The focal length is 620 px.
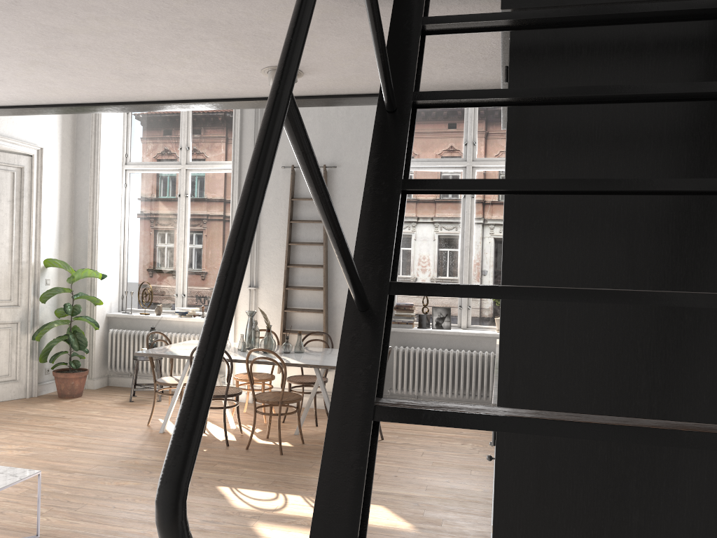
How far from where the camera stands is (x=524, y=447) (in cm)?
162

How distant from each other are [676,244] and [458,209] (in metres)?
5.81

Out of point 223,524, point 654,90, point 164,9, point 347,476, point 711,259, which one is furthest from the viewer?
point 223,524

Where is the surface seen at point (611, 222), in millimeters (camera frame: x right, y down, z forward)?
(639, -131, 1567)

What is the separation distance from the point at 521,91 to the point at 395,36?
0.35m

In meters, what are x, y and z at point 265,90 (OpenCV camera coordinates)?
(-0.44, -0.87, 2.94)

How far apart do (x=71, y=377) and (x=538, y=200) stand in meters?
6.91

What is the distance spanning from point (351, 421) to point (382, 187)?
19.4 inches

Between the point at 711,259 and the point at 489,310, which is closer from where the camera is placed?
the point at 711,259

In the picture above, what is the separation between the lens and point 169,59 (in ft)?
8.30

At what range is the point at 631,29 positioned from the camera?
155 cm

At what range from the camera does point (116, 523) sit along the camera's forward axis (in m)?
3.86

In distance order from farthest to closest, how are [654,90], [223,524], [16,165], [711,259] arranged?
[16,165], [223,524], [711,259], [654,90]

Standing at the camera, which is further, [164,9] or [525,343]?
[164,9]

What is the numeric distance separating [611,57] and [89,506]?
13.4 ft

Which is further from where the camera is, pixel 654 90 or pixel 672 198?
pixel 672 198

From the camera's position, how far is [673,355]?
1537mm

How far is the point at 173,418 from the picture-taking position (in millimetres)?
6490

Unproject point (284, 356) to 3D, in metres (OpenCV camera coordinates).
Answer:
(-0.69, 0.77, 5.82)

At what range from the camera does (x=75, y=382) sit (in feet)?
23.8

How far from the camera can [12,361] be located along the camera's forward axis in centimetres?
710

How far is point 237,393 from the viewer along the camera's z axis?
5.70 metres

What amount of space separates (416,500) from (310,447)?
146 cm
